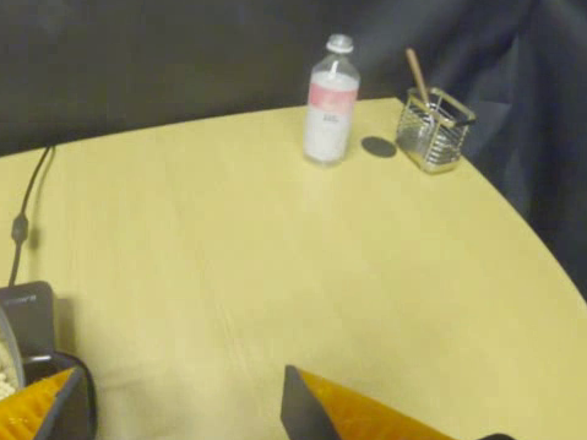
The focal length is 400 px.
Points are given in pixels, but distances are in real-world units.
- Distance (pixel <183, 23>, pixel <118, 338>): 43.0 cm
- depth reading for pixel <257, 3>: 44.9 cm
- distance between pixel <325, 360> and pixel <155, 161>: 35.1 cm
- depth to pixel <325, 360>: 31.2 cm
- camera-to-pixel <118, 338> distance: 29.0 cm
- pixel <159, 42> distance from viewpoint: 44.4 cm
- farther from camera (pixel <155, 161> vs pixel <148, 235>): pixel <155, 161>
